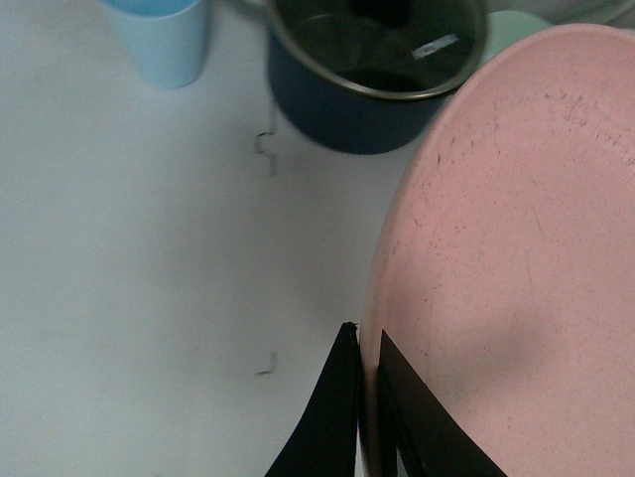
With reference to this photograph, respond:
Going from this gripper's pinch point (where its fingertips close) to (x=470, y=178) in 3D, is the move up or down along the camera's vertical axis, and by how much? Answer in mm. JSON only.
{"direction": "up", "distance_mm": 44}

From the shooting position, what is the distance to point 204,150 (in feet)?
1.063

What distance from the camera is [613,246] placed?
16.3 cm

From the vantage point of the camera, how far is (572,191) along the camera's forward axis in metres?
0.158

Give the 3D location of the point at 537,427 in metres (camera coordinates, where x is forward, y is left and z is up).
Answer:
(0.136, -0.076, -0.063)

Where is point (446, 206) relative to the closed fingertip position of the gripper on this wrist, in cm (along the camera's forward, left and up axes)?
(2.5, -3.3, 3.4)

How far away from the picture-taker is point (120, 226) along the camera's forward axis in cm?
29.4

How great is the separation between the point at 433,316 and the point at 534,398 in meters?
0.053

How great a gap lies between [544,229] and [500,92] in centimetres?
5.3

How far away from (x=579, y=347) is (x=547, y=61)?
0.345 ft

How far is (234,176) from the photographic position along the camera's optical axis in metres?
0.322

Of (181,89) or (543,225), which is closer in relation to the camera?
(543,225)

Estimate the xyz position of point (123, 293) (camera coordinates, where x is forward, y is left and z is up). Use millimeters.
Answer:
(280, 137, -35)

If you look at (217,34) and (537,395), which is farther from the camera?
(217,34)

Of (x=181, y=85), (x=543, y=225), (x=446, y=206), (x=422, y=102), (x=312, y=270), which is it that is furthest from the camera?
(x=181, y=85)

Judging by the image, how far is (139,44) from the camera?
0.278m

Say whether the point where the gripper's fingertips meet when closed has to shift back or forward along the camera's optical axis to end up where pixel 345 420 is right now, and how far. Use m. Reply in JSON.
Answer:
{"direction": "back", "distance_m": 0.034}

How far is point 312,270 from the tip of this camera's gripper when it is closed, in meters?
0.208

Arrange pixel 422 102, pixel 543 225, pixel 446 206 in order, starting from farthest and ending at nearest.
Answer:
pixel 422 102, pixel 543 225, pixel 446 206

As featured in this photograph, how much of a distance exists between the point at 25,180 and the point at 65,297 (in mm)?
96

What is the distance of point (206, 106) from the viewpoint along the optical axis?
0.336 m

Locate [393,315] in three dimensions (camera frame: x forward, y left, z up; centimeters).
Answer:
(11.4, -2.2, -2.0)

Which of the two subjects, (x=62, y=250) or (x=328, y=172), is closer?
(x=62, y=250)

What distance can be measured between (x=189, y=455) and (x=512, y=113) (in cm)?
26.6

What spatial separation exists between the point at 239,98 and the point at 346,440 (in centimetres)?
33.0

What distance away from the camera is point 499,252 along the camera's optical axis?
13.6cm

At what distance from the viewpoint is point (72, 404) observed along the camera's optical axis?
0.254 meters
